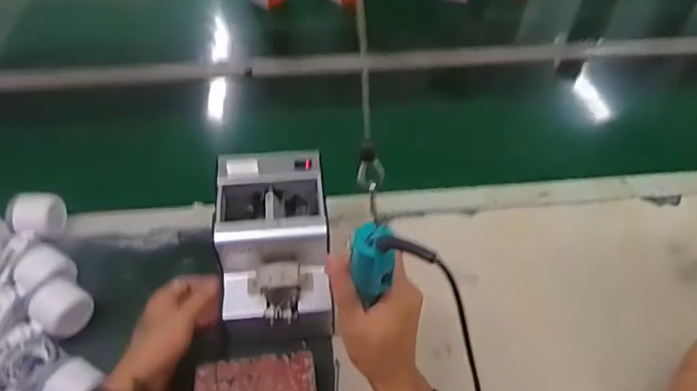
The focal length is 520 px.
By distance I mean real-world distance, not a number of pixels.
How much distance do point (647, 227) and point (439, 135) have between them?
34.48 inches

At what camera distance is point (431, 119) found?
1.554 meters

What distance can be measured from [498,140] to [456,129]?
4.97 inches

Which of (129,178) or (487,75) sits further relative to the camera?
(487,75)

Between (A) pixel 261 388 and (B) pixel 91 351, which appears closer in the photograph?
(A) pixel 261 388

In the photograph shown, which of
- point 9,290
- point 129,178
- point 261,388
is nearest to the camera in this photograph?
point 261,388

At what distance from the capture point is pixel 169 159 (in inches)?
52.82

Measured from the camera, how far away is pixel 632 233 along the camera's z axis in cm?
72.5

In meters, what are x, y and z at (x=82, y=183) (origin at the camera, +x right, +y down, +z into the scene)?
(-0.615, -0.029, 1.210)

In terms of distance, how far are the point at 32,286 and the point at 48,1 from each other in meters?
0.741

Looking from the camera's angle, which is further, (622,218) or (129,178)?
(129,178)

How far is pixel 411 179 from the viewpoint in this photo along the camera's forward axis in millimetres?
1620

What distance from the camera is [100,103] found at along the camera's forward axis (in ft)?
3.964

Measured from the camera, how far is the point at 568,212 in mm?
744

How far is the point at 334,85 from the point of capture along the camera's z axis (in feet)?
4.863

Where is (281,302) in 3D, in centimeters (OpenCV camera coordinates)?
(-7.4, 11.9, 57.8)

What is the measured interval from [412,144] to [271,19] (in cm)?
64.2

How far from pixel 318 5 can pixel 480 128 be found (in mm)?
667

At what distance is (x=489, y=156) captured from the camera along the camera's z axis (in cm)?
155.6

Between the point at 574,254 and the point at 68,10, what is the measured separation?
1.098 m

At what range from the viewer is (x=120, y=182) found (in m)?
1.263

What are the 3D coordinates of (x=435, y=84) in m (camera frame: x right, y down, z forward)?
(0.253, -0.323, 1.515)

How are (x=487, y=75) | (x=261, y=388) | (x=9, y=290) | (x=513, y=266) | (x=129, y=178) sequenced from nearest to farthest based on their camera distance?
(x=261, y=388), (x=9, y=290), (x=513, y=266), (x=129, y=178), (x=487, y=75)
